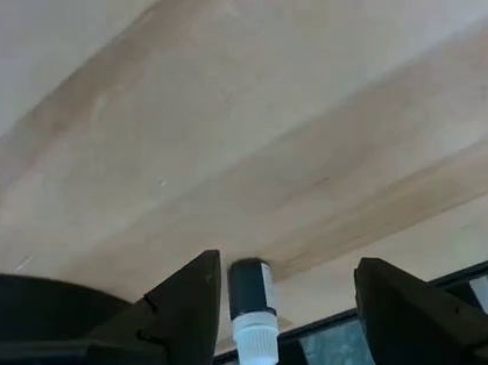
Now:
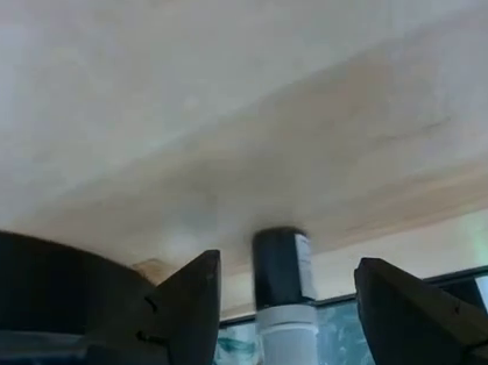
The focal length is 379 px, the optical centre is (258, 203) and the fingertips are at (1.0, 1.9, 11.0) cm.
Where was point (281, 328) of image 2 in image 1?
[251, 328]
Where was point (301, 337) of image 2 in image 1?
[266, 334]
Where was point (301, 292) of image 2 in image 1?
[266, 303]
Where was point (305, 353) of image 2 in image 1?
[269, 346]
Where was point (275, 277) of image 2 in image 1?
[246, 292]
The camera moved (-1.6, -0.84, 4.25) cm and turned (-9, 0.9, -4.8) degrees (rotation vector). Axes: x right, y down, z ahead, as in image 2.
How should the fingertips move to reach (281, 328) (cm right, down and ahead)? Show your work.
Match in image 1: (251, 328)
Lens distortion: small
With the camera's turn undone = (251, 328) rotated by (9, -0.9, 4.8) degrees = (238, 264)
Shift in y = 264 - 328 = -64 px
Pixels from centre = 264 - 203 = 61 px
Depth = (focal length * move down - pixels from centre * move ahead) / shift = (379 * (-0.84) - 61 * 4.25) / (-64) = (-318.36 - 259.25) / (-64) = -577.61 / (-64) = 9.0 cm
Right of the camera = (x - centre x) * depth / focal length = (281 - 258) * 9.0 / 379 = 0.5 cm
Down from the camera = (y - centre y) * depth / focal length = (328 - 203) * 9.0 / 379 = 3.0 cm
Offset = (right, down, depth) - fingertips = (0.5, 3.0, 9.0) - (1.0, 1.9, 11.0) = (-0.5, 1.1, -2.0) cm
Between the fingers? yes
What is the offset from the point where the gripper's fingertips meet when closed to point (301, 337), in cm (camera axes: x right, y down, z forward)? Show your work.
Match in image 1: (266, 334)
Lens distortion: small
With the camera's turn undone = (266, 334) rotated by (9, -0.9, 4.8) degrees = (252, 270)
Shift in y = 270 - 337 = -67 px
Pixels from centre = 270 - 203 = 67 px
Depth = (focal length * move down - pixels from centre * move ahead) / shift = (379 * (-0.84) - 67 * 4.25) / (-67) = (-318.36 - 284.75) / (-67) = -603.11 / (-67) = 9.0 cm
Right of the camera = (x - centre x) * depth / focal length = (301 - 258) * 9.0 / 379 = 1.0 cm
Down from the camera = (y - centre y) * depth / focal length = (337 - 203) * 9.0 / 379 = 3.2 cm
Offset = (right, down, depth) - fingertips = (1.0, 3.2, 9.0) - (1.0, 1.9, 11.0) = (0.0, 1.3, -2.0) cm
Between the fingers? yes
